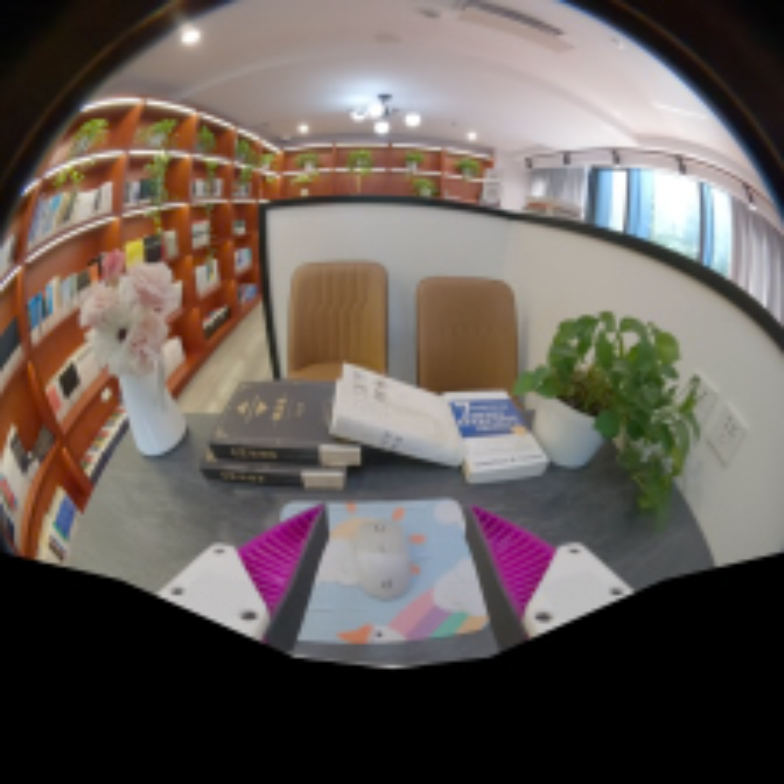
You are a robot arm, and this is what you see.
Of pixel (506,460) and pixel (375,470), pixel (506,460) is higher.
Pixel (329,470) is 0.030 metres above the work surface.
